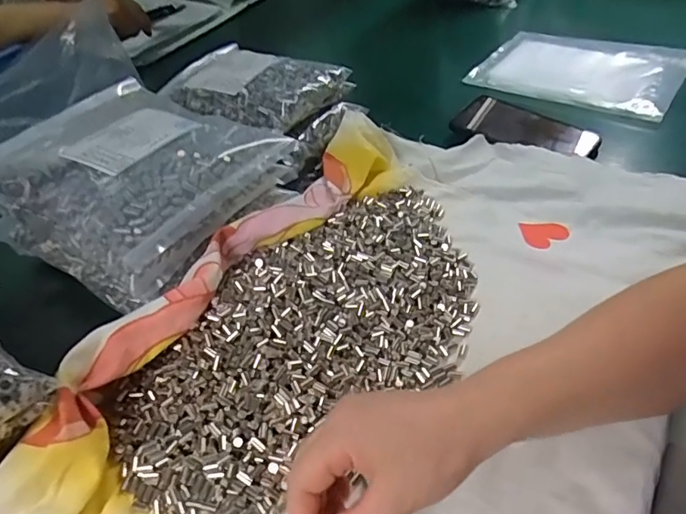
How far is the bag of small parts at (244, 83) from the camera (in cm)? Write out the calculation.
Edge pixels: (159, 92), (354, 84)
Real span ≈ 21.2 cm
Span in pixels = √((354 - 159)² + (92 - 84)²) = 195 px
Focal length ≈ 510 px
Depth = focal length × real span / span in pixels = 510 × 21.2 / 195 = 55.4 cm
